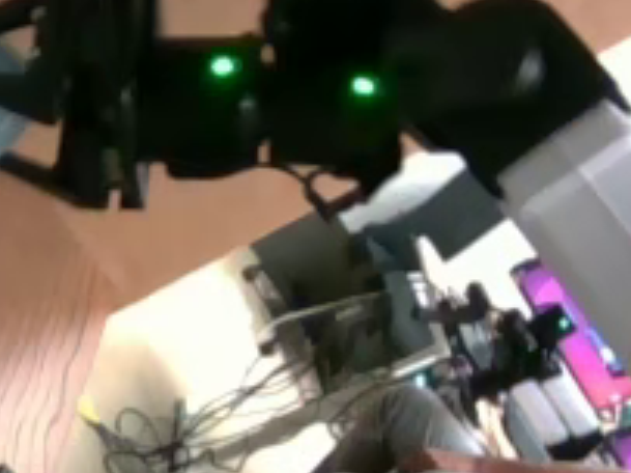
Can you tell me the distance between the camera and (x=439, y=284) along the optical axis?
3.095 m

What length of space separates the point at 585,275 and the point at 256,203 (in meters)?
0.597

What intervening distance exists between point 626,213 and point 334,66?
126 mm

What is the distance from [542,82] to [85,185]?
192mm

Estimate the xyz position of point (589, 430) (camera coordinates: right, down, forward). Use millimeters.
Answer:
(641, 479, 2671)

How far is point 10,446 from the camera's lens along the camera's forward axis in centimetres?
69.4

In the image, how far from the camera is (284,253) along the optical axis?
4097 millimetres

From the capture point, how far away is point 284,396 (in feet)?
11.301

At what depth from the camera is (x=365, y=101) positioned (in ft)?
1.426

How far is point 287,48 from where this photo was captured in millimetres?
446

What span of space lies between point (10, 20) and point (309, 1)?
125mm

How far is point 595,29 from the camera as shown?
2.979 ft

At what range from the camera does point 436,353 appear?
9.297 feet

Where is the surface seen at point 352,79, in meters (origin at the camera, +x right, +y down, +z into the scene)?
(0.012, -0.064, 0.438)

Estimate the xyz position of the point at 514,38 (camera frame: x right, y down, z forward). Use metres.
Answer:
(0.069, -0.072, 0.406)

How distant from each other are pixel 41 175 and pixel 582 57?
0.780 feet

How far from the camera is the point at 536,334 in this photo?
2.688 metres
